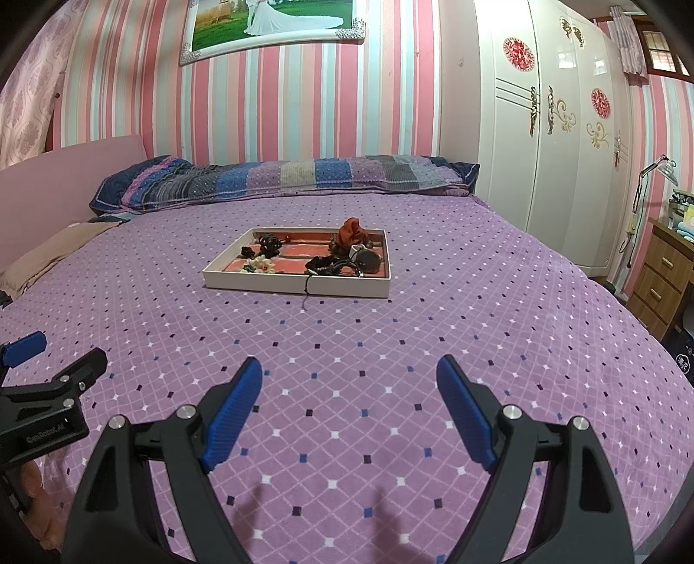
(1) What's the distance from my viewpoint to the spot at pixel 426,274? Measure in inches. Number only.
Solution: 19
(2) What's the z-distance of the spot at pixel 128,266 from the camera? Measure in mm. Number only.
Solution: 526
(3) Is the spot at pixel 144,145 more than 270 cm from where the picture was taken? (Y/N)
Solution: N
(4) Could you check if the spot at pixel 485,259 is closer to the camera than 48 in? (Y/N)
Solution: Y
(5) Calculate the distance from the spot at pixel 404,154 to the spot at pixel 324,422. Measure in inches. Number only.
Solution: 71
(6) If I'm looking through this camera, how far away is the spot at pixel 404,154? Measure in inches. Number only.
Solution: 65
